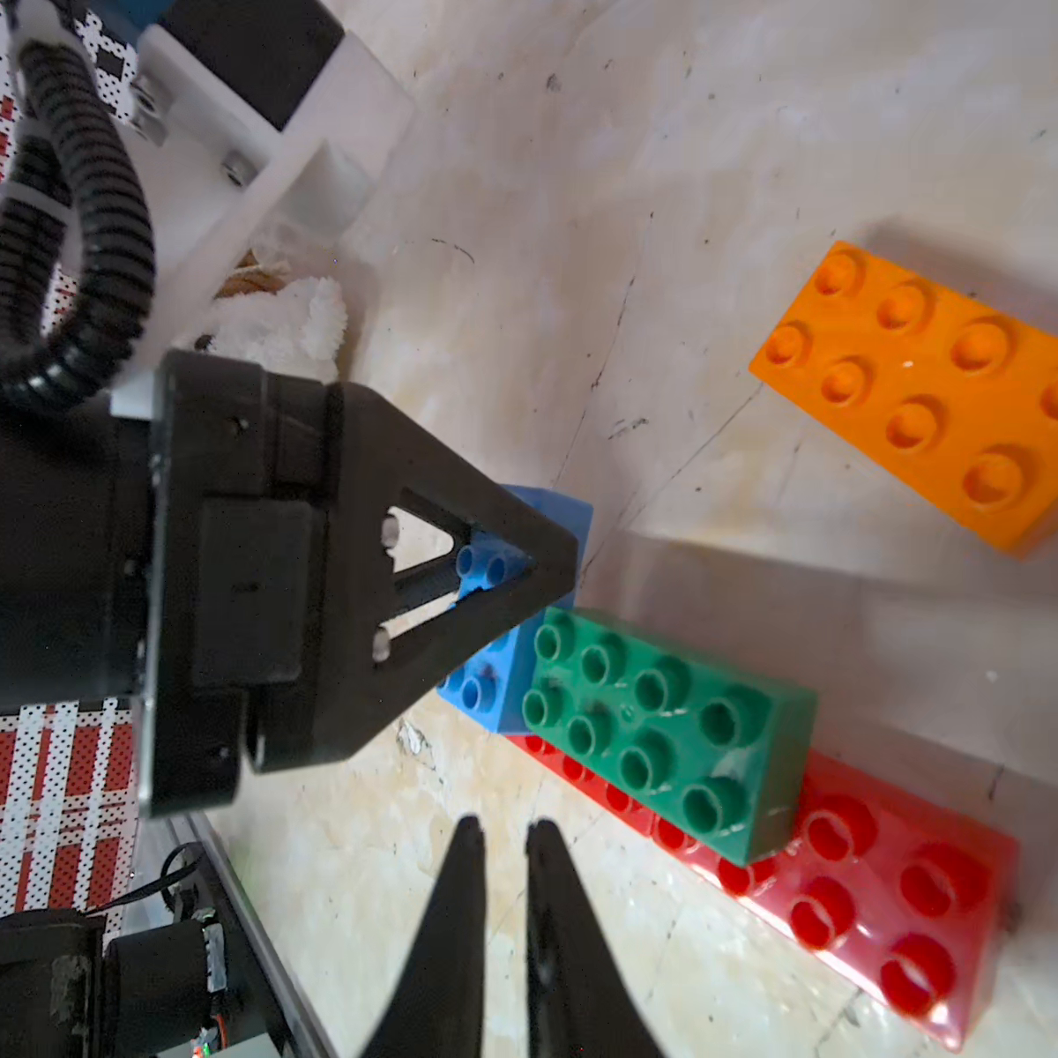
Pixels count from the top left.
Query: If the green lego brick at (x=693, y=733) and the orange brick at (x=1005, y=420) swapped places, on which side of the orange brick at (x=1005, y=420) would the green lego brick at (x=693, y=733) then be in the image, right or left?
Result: right
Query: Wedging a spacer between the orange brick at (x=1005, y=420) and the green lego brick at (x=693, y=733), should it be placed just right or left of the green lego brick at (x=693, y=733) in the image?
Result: right
